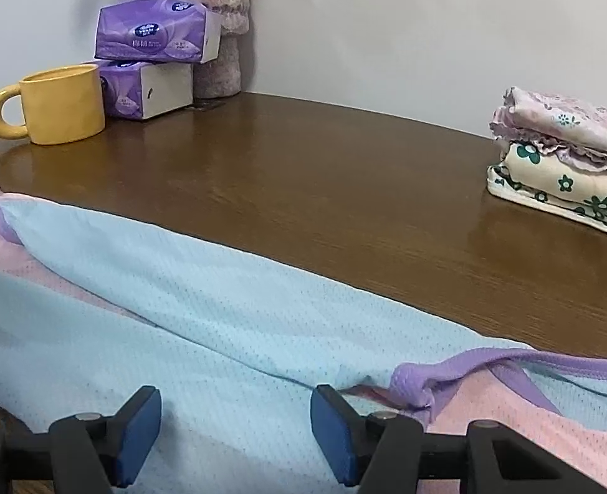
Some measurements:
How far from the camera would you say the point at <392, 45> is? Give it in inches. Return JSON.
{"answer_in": 23.5}
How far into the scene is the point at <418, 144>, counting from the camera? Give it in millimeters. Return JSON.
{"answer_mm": 510}
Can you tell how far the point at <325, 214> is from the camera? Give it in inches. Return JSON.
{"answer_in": 13.2}
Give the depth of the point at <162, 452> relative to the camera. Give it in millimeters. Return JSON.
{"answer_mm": 149}
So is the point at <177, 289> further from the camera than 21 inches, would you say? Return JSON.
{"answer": false}
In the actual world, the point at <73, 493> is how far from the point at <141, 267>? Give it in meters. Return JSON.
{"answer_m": 0.194}
